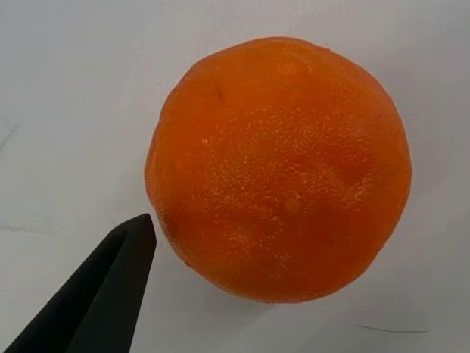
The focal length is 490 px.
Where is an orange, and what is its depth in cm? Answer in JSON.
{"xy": [278, 170], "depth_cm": 11.1}
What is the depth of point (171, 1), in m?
0.164
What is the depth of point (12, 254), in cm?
18.8
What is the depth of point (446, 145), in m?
0.182
